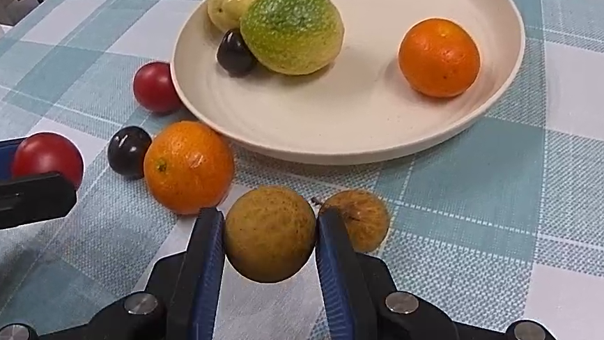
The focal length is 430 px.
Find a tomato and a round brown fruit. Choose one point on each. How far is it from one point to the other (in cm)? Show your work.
Tomato: at (44, 152), depth ≈ 15.8 cm
Round brown fruit: at (269, 227), depth ≈ 11.0 cm
Offset in the image plane ≈ 9.3 cm
Depth offset = 15.8 − 11.0 = 4.8 cm
Straight-line distance = √(offset in the image plane² + depth offset²) = √(9.3² + 4.8²) = 10.5 cm
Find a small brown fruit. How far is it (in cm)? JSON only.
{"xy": [366, 214], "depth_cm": 14.6}
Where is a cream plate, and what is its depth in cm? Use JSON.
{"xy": [358, 111], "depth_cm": 20.9}
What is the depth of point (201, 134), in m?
0.177
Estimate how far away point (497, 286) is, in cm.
13.5
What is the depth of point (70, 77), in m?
0.301
